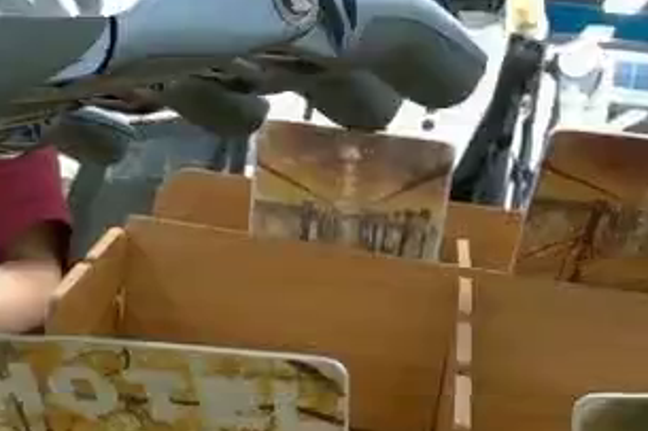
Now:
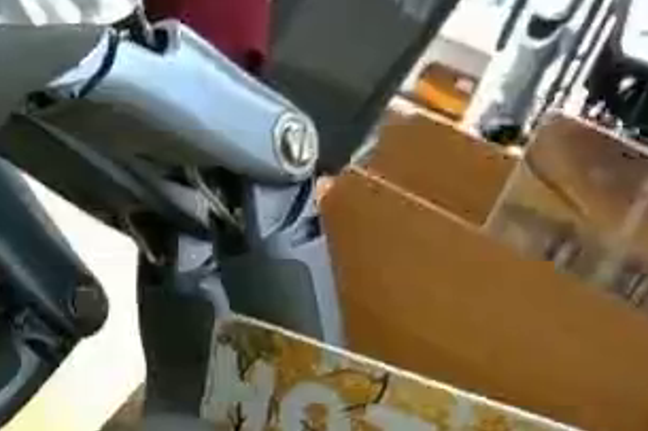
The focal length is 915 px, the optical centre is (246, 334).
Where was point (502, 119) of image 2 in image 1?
hidden
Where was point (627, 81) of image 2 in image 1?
hidden
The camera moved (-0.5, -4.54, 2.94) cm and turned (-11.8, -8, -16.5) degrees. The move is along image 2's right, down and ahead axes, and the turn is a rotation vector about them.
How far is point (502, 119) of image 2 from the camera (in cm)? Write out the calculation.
Same point in image 1: hidden, so can't triangulate
Depth ≈ 173.6 cm
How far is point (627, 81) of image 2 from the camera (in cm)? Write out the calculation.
Same point in image 1: hidden, so can't triangulate
Depth ≈ 155.9 cm
